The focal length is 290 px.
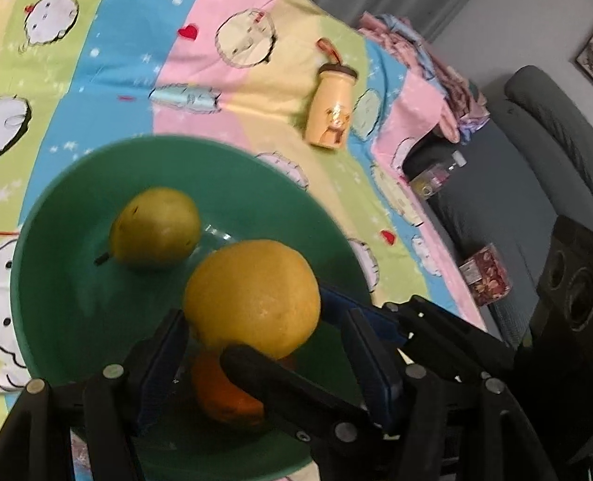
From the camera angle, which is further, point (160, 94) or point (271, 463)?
point (160, 94)

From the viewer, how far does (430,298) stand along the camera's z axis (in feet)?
1.294

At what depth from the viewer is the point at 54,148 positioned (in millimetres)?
185

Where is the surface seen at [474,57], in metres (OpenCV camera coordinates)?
(0.807, -0.792, 0.893)

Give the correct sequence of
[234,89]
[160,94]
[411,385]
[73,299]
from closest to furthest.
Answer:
[411,385], [73,299], [160,94], [234,89]

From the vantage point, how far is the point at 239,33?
0.310 m

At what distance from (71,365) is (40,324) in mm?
43

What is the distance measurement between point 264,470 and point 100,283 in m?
0.151

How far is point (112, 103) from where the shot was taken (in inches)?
10.32

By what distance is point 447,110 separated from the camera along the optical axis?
22.38 inches

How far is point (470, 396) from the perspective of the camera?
71 millimetres

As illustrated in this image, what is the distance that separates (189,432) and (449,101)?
0.763 m

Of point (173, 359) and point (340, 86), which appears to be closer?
point (173, 359)

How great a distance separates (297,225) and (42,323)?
0.602 ft

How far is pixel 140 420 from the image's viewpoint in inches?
2.26

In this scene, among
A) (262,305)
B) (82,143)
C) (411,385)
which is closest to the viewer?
(411,385)

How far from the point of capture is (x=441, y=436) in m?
0.051

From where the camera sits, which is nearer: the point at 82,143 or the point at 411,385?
the point at 411,385

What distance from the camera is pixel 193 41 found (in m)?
0.290

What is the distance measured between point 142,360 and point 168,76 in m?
0.373

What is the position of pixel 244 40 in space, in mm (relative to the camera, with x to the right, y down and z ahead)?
(-64, -274, 320)

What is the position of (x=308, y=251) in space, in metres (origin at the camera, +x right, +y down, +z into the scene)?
(0.009, 0.009, 0.222)

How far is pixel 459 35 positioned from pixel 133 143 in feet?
4.759
